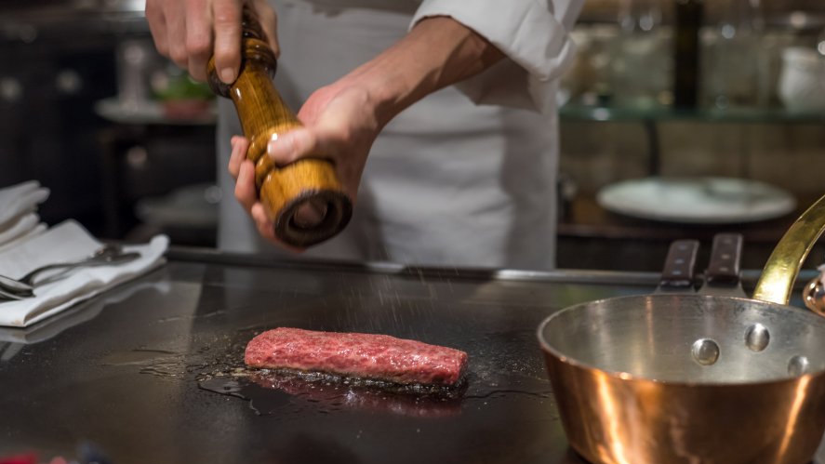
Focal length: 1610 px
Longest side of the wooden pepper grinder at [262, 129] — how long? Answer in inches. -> 6.7in
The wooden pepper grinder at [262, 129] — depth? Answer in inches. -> 44.7in
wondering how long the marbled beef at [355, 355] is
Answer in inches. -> 6.0in
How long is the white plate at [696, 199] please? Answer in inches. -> 11.1in
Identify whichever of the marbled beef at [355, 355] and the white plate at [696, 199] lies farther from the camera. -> the white plate
